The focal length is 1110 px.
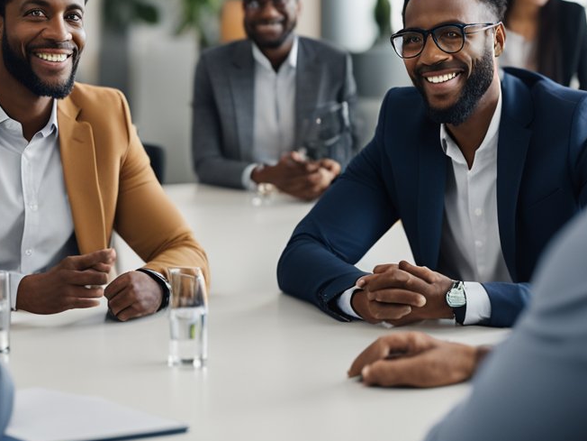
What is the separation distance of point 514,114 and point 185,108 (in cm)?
396

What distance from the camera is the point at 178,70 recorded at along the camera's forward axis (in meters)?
6.14

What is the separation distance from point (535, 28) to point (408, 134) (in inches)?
108

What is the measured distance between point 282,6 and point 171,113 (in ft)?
4.68

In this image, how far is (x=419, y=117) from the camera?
249 cm

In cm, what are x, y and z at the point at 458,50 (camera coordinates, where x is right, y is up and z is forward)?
(36, 37, 245)

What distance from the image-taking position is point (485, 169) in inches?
96.4

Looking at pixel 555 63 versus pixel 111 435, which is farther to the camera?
pixel 555 63

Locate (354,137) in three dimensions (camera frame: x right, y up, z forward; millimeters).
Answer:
(234, 320, 4290)

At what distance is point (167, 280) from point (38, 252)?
49 cm

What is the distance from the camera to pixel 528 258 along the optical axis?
2.37m

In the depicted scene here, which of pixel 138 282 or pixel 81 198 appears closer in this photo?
pixel 138 282

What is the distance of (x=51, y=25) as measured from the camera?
2.61 metres

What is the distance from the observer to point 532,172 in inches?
91.7

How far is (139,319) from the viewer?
2093mm

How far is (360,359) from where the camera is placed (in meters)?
1.69

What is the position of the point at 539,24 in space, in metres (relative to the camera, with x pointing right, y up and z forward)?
(1.11, 0.88, 5.00)

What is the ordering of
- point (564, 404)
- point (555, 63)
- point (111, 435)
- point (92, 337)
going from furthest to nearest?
point (555, 63) > point (92, 337) > point (111, 435) > point (564, 404)

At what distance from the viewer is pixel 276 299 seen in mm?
2289

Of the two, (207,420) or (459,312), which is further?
(459,312)

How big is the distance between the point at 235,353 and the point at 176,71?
4.43 m

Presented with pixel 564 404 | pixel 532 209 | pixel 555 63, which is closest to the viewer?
pixel 564 404

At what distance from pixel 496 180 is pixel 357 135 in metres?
2.01
